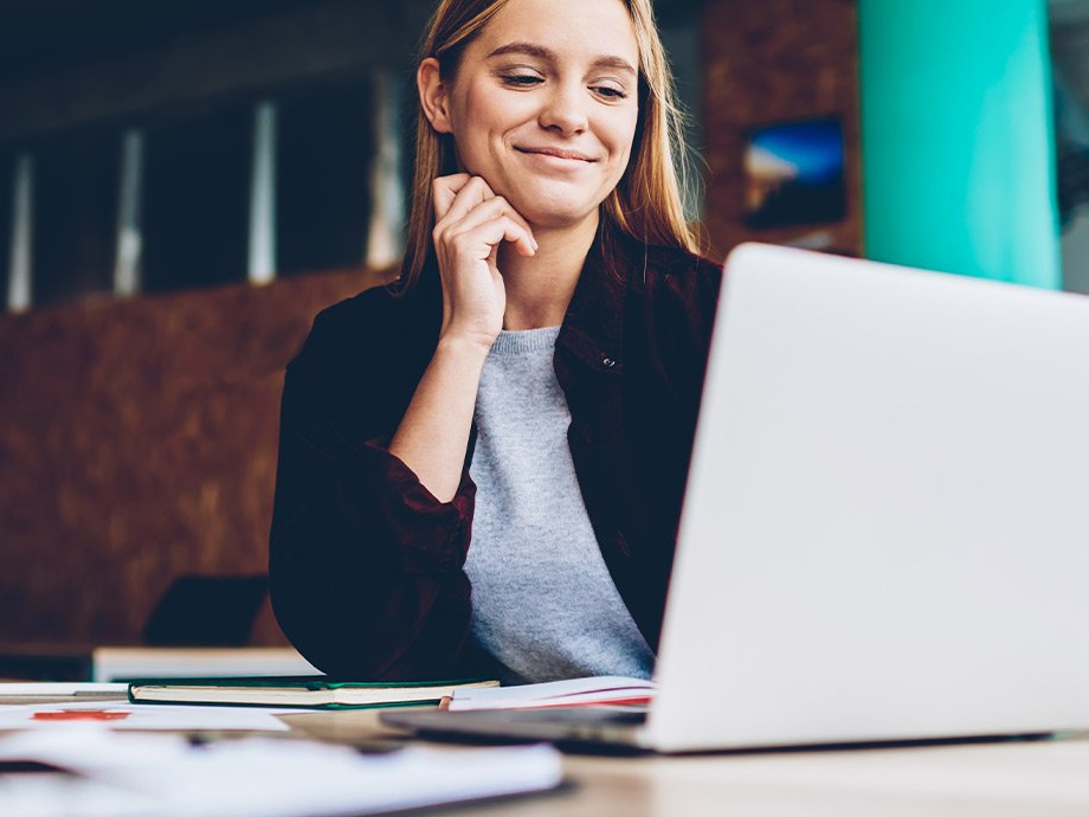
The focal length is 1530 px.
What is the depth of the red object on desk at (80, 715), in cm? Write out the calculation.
Endpoints: (31, 715), (128, 715)
Real span ~ 6.4 cm
Span in the image = 128 - 31 = 97 px
Distance = focal length * real span / span in the image = 1530 * 6.4 / 97 = 100.9 cm
